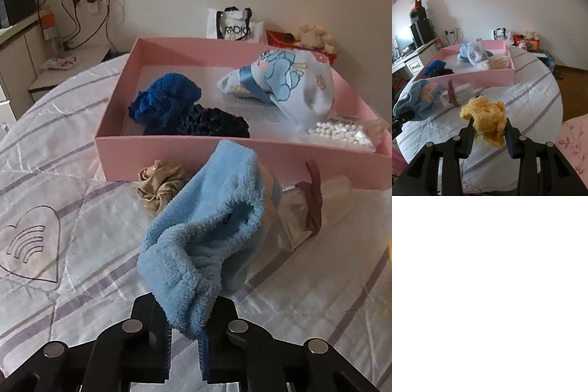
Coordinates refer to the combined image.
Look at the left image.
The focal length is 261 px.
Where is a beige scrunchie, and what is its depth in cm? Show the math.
Position in the image: (157, 185)
Opposite edges: (142, 200), (176, 164)
Span in pixels = √((176 - 142)² + (200 - 164)²) = 50 px
Actual span ≈ 3.5 cm
Distance from the camera = focal length × actual span / span in pixels = 261 × 3.5 / 50 = 18.3 cm
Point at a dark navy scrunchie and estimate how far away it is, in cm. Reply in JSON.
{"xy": [205, 122], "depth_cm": 20.8}
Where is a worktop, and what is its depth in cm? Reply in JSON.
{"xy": [46, 177], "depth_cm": 21.8}
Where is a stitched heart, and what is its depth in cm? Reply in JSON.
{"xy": [28, 243], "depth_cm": 17.9}
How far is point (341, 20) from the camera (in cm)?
95.9
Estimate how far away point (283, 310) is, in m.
0.15
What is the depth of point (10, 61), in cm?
74.5
